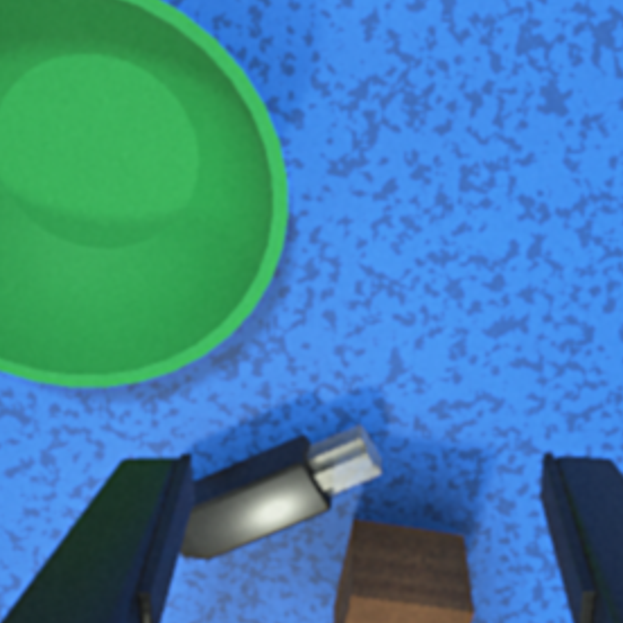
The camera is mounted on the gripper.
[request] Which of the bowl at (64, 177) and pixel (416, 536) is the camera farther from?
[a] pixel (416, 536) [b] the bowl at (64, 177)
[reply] a
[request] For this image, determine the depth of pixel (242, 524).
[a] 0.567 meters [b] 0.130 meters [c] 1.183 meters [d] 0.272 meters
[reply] d
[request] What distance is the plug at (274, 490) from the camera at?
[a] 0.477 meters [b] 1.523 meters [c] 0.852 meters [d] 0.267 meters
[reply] d
